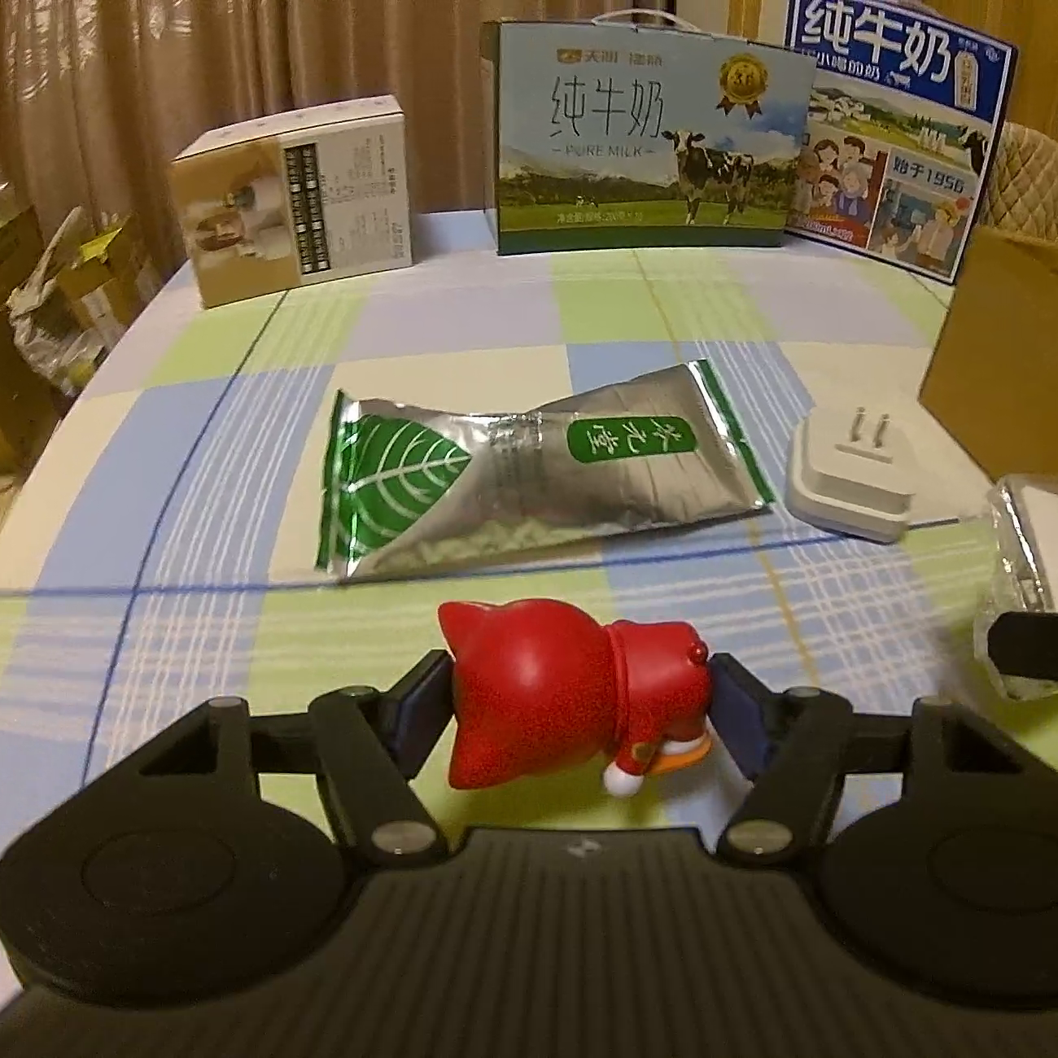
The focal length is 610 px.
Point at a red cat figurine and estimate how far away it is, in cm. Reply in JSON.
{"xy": [551, 688], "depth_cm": 13.0}
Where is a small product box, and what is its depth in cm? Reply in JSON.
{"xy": [289, 200], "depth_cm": 36.5}
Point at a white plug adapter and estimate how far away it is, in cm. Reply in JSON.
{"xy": [854, 475], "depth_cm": 25.9}
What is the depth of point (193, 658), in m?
0.205
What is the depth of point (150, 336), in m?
0.371
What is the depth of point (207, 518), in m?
0.255
